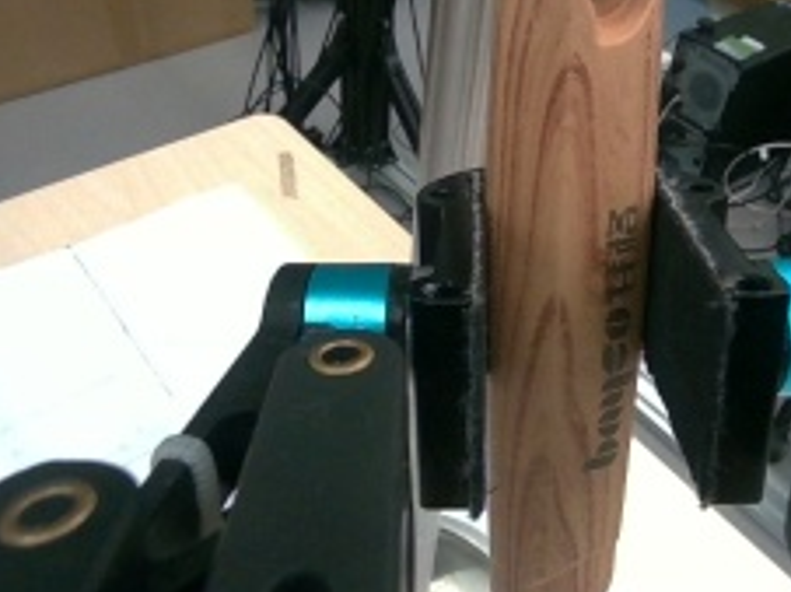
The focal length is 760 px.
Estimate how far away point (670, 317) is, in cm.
8.9
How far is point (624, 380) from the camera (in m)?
0.097
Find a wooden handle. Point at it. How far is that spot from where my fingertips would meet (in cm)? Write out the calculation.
Where the fingertips would meet: pixel (548, 250), depth ~ 11.2 cm
Wooden handle: pixel (579, 138), depth ~ 8.6 cm
Forward = object depth - fingertip depth = 8.6 - 11.2 = -2.6 cm
Right of the fingertips ~ 0.1 cm
Down from the fingertips ~ -1.4 cm
Total distance = sqrt(forward**2 + right**2 + down**2) = sqrt((-2.6)**2 + 0.1**2 + (-1.4)**2) = 3.0 cm
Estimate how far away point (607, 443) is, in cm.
9.8
